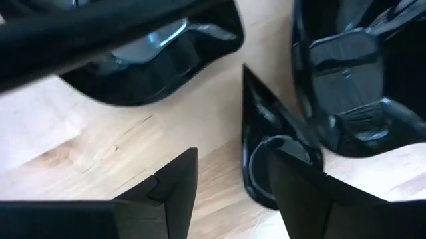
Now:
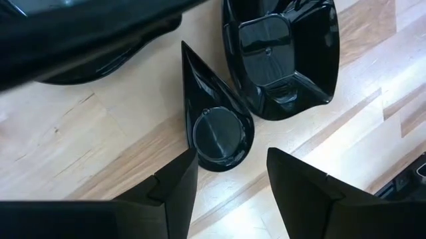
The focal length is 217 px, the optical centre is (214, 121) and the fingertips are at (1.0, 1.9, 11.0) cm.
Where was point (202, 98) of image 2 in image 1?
[262, 124]
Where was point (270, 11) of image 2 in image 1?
[353, 25]
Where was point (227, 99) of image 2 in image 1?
[291, 128]
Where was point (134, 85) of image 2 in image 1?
[191, 108]
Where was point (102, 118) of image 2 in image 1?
[158, 139]
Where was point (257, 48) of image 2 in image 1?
[332, 67]
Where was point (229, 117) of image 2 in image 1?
[294, 148]
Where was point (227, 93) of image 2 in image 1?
[292, 121]
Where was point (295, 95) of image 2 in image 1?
[385, 129]
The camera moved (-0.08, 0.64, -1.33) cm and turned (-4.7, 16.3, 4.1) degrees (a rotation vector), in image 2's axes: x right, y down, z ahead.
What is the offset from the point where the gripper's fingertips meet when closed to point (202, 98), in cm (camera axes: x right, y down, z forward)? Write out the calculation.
Match in image 1: (262, 124)
Lens distortion: small
Corrected for the turn = (262, 124) rotated by (4.7, -16.3, -4.1) degrees = (199, 105)
Parallax in y = 105 - 98 = 7 px, too small to triangulate
Estimated depth: about 13.0 cm
Right of the camera = (x - centre x) * depth / focal length = (202 - 214) * 13.0 / 217 = -0.7 cm
Down from the camera = (y - centre y) * depth / focal length = (98 - 121) * 13.0 / 217 = -1.4 cm
Offset = (right, down, depth) - fingertips = (-0.7, -1.4, 13.0) - (1.0, 1.9, 11.0) = (-1.7, -3.3, 2.0) cm
Between the fingers? no
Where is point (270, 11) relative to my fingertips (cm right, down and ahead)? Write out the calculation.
Match in image 1: (353, 25)
Lens distortion: small
Corrected for the turn = (353, 25) rotated by (4.7, -16.3, -4.1) degrees = (274, 9)
Parallax in x = 274 - 270 = 4 px, too small to triangulate
Estimated depth: about 13.1 cm
Right of the camera: about 3.4 cm
Down from the camera: about -6.8 cm
Offset = (right, down, depth) - fingertips = (3.4, -6.8, 13.1) - (1.0, 1.9, 11.0) = (2.4, -8.7, 2.1) cm
Between the fingers? no
